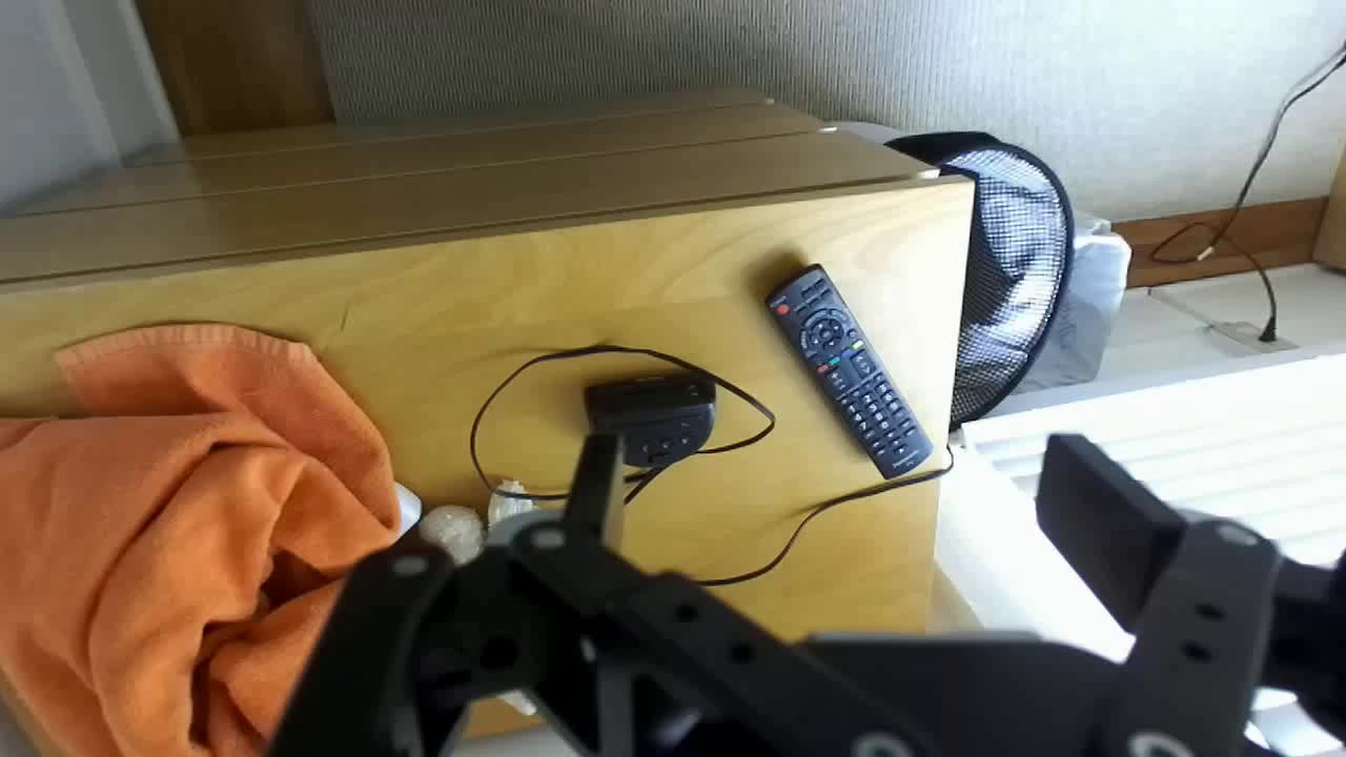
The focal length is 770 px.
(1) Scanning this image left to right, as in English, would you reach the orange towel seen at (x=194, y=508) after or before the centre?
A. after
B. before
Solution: B. before
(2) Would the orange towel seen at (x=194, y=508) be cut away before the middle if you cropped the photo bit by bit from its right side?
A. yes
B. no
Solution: B. no
